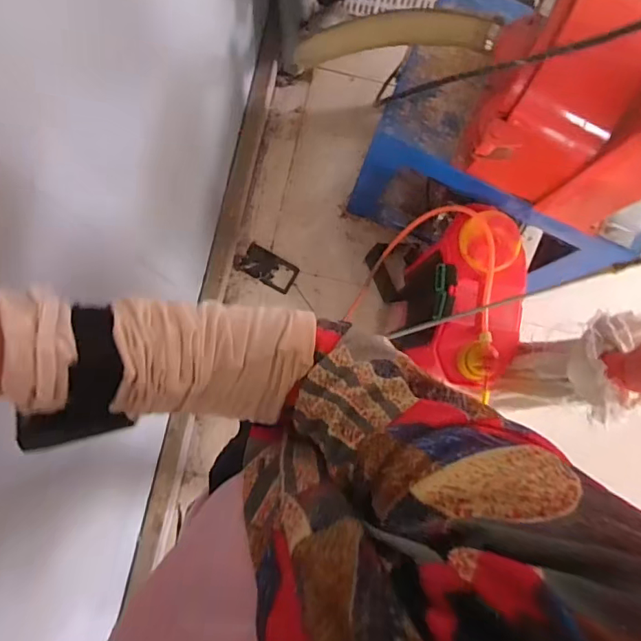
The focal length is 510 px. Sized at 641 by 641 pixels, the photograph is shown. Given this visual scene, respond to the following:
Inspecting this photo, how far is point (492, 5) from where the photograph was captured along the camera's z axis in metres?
0.969

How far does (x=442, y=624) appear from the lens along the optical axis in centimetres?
18.5

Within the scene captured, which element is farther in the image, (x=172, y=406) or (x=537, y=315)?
(x=537, y=315)

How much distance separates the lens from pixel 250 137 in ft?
4.591

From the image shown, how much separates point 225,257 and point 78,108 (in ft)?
2.718

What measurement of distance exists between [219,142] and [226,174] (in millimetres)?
176

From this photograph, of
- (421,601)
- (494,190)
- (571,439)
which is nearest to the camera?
(421,601)

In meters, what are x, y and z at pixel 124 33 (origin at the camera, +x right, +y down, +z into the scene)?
(-0.245, -0.359, 0.636)

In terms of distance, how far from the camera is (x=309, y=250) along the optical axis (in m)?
1.463

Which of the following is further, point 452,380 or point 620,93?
point 452,380

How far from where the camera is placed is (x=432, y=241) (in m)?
1.355

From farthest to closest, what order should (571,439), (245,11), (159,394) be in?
(571,439), (245,11), (159,394)

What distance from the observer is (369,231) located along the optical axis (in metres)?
1.440

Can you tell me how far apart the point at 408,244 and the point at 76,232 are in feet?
3.180

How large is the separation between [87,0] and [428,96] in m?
0.627

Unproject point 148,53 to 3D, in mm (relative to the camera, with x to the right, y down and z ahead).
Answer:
(-240, -373, 714)

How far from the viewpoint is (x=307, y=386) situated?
1.094 feet

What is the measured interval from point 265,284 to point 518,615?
130.8 centimetres

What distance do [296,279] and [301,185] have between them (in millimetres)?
278

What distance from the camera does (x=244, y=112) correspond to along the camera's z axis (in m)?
1.358

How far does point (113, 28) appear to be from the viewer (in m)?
0.612

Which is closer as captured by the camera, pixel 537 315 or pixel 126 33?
pixel 126 33

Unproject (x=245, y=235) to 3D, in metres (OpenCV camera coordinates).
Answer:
(-0.213, -0.242, 1.455)
